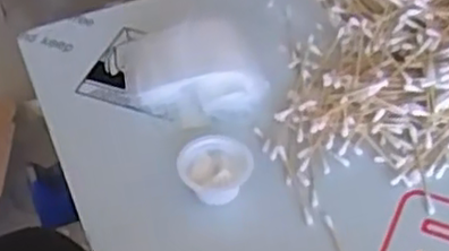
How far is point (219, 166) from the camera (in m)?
0.557
